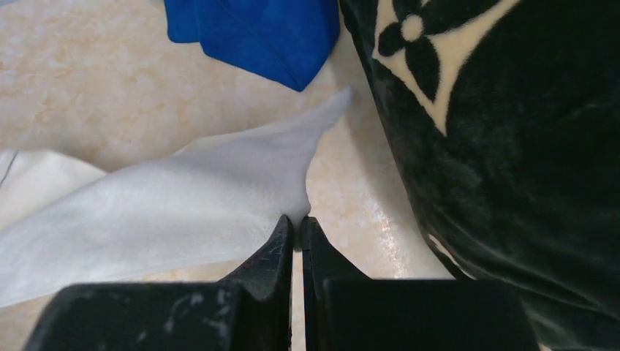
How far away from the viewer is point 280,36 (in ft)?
1.413

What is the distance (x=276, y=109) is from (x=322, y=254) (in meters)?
0.373

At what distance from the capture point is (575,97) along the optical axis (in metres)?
0.174

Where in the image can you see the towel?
[183,205]

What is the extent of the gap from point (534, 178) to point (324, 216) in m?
0.279

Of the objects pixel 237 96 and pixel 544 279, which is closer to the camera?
pixel 544 279

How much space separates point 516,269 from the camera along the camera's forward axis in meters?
0.223

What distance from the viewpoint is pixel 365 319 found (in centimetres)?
3.1

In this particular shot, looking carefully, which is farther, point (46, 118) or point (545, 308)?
point (46, 118)

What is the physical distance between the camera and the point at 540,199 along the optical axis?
194 millimetres

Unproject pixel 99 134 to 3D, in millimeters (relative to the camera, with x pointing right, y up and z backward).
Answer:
(-305, 62, -452)

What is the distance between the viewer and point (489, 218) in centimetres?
22.4

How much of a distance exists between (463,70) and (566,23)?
2.20 inches

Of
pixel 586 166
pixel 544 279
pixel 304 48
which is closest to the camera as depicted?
pixel 586 166

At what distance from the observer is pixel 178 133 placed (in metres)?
0.448

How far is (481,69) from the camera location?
20.2 centimetres

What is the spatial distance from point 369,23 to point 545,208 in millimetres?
213

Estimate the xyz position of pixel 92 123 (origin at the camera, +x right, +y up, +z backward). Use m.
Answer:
(-0.315, 0.078, -0.452)
